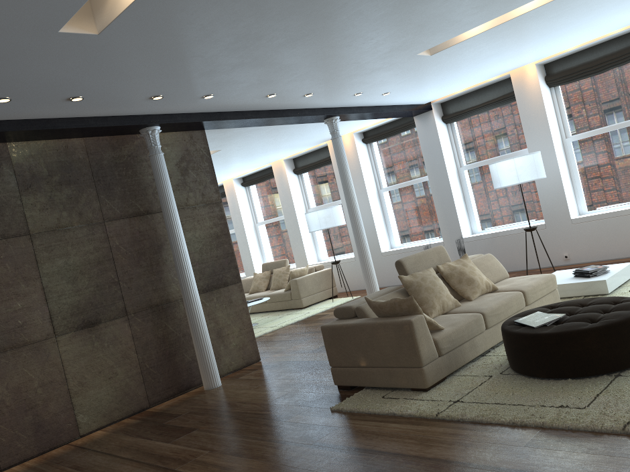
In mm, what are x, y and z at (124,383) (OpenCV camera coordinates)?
(-1943, 1509, 6034)

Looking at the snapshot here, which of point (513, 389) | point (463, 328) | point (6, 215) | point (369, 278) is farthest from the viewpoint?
point (369, 278)

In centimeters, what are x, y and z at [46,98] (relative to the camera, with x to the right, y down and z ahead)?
(-222, -114, 490)

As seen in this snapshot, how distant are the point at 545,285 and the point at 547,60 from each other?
13.5ft

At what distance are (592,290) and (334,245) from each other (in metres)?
6.72

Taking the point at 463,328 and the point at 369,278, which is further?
the point at 369,278

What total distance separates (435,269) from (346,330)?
1.48 m

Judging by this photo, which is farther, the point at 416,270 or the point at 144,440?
the point at 416,270

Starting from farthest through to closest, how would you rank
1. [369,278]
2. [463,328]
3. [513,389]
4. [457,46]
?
[369,278] > [457,46] > [463,328] > [513,389]

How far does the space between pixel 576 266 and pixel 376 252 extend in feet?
12.4

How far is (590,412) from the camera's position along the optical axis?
3.46 m

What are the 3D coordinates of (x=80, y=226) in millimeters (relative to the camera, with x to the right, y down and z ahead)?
(-2362, -94, 5975)

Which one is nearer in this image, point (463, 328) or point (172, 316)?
point (463, 328)

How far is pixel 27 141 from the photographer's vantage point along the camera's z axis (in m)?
5.75

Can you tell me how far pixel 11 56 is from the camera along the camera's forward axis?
389 cm

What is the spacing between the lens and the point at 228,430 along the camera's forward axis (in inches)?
189

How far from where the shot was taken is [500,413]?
3.75 m

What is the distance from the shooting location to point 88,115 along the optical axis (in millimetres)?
5710

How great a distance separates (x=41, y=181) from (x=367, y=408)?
3812mm

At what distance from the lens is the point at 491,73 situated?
8.58 meters

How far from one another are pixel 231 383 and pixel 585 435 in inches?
158

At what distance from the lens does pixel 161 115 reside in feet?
20.8

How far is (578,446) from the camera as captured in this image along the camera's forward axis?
122 inches
